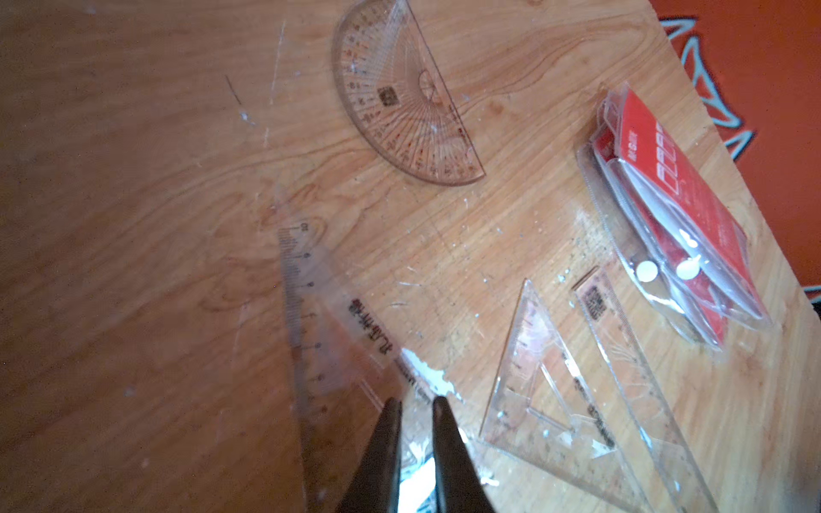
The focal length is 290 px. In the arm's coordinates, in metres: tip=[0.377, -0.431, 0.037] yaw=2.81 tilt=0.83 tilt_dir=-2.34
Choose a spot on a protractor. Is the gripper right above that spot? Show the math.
Protractor: pixel (399, 98)
Spot straight below the gripper: (398, 401)
Gap right in the image ≈ -0.004 m
Gap up in the image ≈ 0.123 m
Image right, in the arm's axes = (cos(yaw), sin(yaw)) = (cos(2.81), sin(2.81)) = (-0.946, 0.326)
Image up, in the arm's axes = (-sin(yaw), cos(yaw)) = (-0.326, -0.946)
Move = gap right * image right + gap up * image up = -0.004 * (-0.946, 0.326) + 0.123 * (-0.326, -0.946) = (-0.036, -0.118) m
Target = tip + move = (0.377, -0.431) + (-0.036, -0.118) = (0.341, -0.549) m
Length of the move = sqrt((-0.036)^2 + (-0.118)^2) = 0.123 m
Lined up (within 0.02 m)? 0.123 >= 0.02, so no
